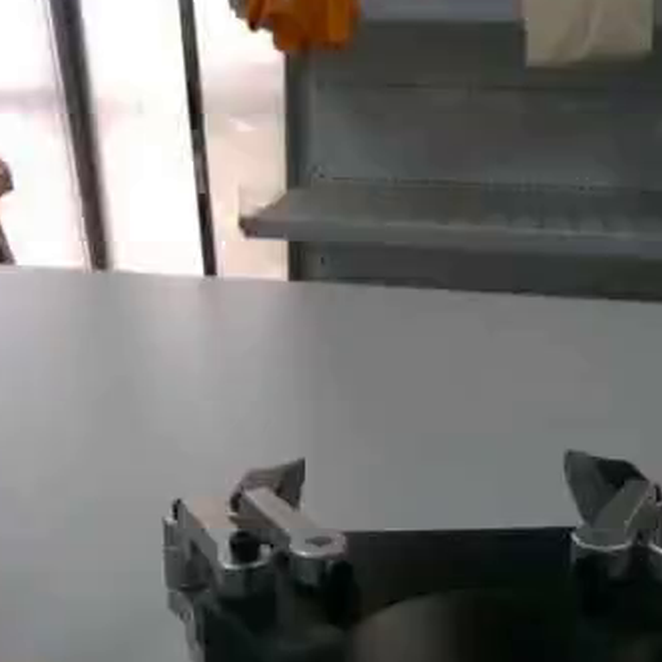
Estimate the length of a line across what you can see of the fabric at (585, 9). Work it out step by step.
True span ≈ 19.2 cm
Endpoints: (523, 9), (653, 9)
Span in the image = 653 − 523 = 130 px
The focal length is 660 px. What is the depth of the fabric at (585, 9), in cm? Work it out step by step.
Depth = focal length × true span ÷ span in the image = 660 × 19.2 ÷ 130 = 97.5 cm
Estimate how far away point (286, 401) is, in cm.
40.2
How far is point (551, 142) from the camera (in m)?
1.41
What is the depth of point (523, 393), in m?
0.42
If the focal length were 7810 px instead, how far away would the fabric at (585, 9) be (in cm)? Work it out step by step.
Depth = focal length × true span ÷ span in the image = 7810 × 19.2 ÷ 130 = 1153.5 cm
